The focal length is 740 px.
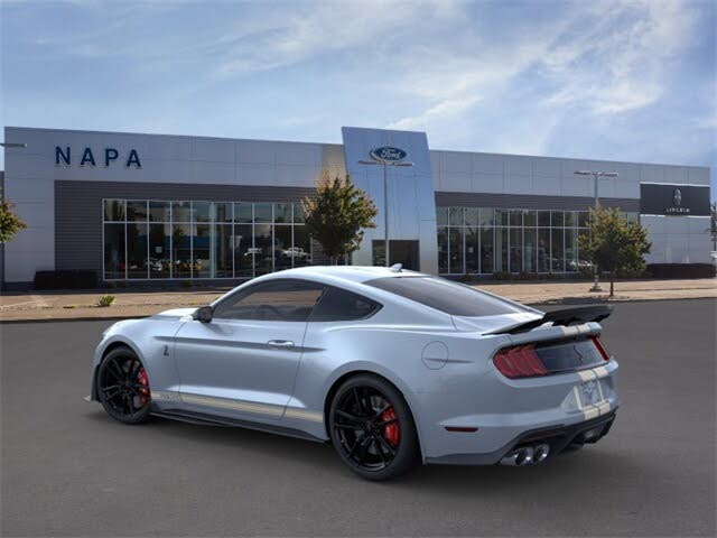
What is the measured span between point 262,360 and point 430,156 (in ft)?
120

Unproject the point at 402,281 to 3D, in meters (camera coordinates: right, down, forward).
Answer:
(0.35, 0.10, 5.82)

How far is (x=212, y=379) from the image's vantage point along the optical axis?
595cm

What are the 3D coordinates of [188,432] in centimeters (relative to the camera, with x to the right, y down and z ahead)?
(-148, 142, 649)

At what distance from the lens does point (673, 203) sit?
49312mm

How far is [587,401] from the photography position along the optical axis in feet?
16.3

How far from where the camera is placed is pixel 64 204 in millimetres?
34375

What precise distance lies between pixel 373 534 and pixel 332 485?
92 centimetres

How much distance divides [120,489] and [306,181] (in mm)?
34115

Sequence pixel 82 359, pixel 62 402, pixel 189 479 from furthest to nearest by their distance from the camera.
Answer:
pixel 82 359 → pixel 62 402 → pixel 189 479

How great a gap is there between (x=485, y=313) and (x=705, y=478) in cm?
187

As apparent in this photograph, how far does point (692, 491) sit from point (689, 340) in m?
9.85

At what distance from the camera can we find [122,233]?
35.4 m

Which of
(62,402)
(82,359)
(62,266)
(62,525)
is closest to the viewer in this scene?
(62,525)

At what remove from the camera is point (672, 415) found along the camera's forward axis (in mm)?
7211

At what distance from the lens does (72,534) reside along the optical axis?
4.05 meters

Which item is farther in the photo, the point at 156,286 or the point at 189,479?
the point at 156,286

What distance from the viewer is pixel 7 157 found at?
33594 millimetres

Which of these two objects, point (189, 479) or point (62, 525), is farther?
point (189, 479)

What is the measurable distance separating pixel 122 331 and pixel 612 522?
448cm

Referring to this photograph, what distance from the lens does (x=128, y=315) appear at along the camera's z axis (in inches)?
784

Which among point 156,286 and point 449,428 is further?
point 156,286

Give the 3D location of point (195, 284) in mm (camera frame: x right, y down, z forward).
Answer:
(-7963, 739, 36344)
